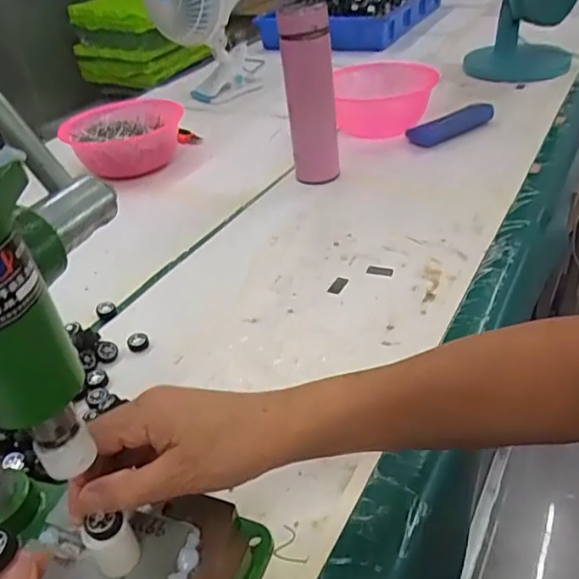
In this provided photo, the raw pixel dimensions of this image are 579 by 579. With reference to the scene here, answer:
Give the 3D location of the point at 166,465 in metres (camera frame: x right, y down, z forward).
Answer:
(-0.066, 0.094, 0.302)

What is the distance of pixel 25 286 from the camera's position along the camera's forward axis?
214 millimetres

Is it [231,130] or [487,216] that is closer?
[487,216]

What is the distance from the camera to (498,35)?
3.894 ft

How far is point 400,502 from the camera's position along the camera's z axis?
38.8 cm

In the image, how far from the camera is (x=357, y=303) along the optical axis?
56.4 cm

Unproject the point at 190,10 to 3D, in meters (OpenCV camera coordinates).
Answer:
(-0.177, -0.499, 1.014)

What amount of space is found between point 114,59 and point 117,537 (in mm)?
2160

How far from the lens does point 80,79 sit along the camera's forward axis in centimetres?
229.7

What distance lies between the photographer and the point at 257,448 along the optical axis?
1.039ft

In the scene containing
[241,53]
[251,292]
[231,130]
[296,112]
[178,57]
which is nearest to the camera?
[251,292]

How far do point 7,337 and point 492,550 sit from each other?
105.6 centimetres

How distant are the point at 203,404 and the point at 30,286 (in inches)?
5.30

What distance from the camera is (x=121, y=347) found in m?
0.54

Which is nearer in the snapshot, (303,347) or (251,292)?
(303,347)

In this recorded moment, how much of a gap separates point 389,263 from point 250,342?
0.620ft

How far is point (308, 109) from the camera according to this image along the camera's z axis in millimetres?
748

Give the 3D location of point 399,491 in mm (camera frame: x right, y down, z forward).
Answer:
(77, 141, 393)

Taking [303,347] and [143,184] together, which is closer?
[303,347]

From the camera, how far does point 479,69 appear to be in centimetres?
113.5

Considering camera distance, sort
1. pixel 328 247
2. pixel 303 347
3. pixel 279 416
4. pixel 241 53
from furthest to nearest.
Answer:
pixel 241 53, pixel 328 247, pixel 303 347, pixel 279 416

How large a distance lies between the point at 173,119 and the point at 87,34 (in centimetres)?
149.7

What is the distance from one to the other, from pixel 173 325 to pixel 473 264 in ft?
1.06
